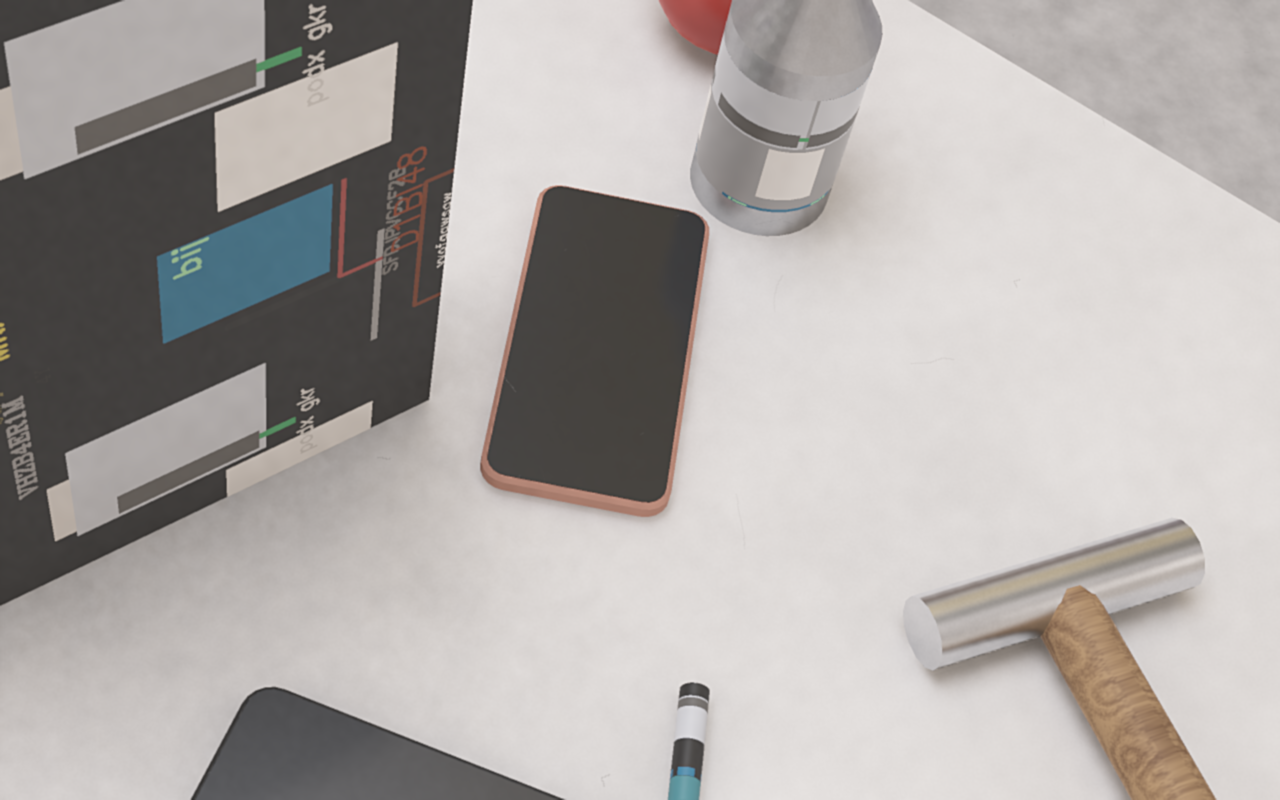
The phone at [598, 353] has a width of 7.0 centimeters.
